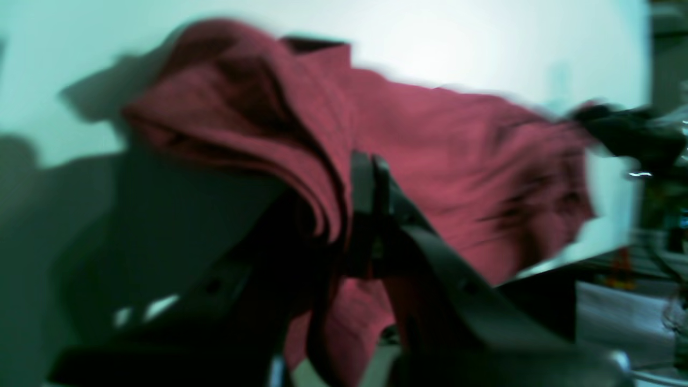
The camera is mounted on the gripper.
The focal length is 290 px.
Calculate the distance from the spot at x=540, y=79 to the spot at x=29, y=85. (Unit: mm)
456 millimeters
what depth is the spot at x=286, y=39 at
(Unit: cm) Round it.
16 centimeters
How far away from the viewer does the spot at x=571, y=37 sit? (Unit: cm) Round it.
42 centimeters
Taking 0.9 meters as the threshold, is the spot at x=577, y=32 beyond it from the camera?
No
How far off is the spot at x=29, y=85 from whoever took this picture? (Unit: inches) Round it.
4 inches
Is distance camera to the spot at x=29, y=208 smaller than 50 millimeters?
No
